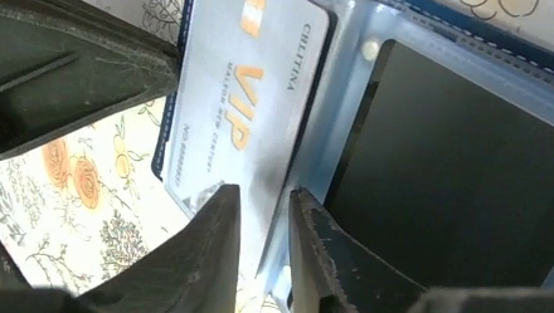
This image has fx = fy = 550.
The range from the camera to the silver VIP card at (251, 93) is 15.4cm.
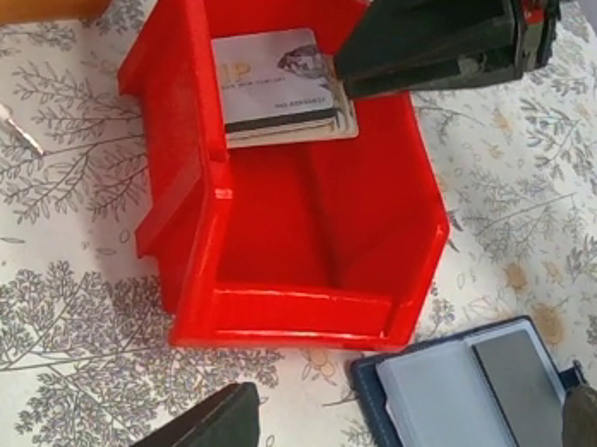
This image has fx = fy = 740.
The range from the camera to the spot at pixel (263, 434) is 32.7cm.
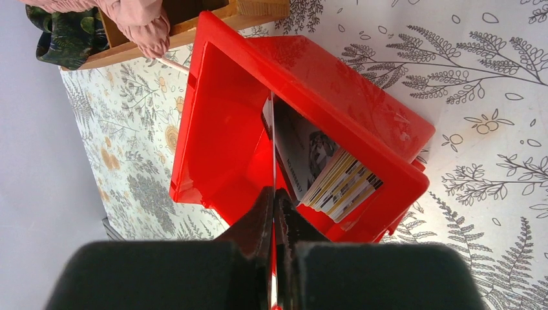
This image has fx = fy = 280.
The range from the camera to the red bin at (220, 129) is 18.9cm.
